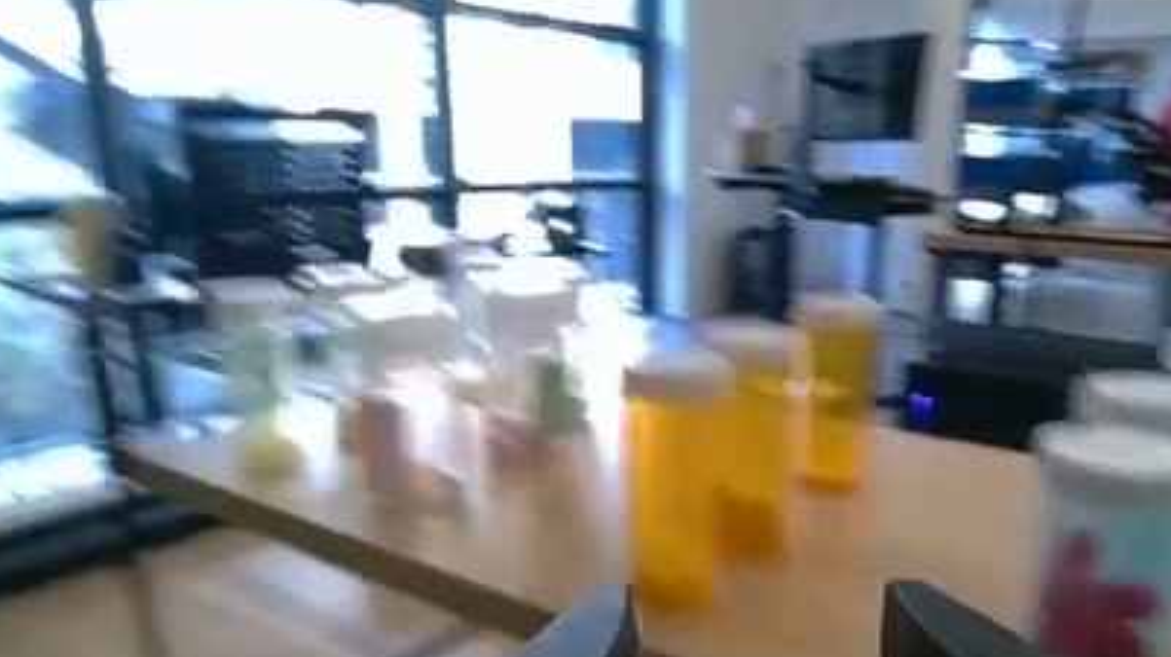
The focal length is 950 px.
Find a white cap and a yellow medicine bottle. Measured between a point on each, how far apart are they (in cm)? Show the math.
White cap: at (1111, 465), depth ~ 15.0 cm
Yellow medicine bottle: at (676, 383), depth ~ 21.1 cm
Gap across the image ~ 7.2 cm
Depth gap = 21.1 - 15.0 = 6.1 cm
Total distance = sqrt(gap across the image**2 + depth gap**2) = sqrt(7.2**2 + 6.1**2) = 9.4 cm
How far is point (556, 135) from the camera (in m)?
4.619
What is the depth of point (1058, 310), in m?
3.371
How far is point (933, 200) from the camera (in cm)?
340.5
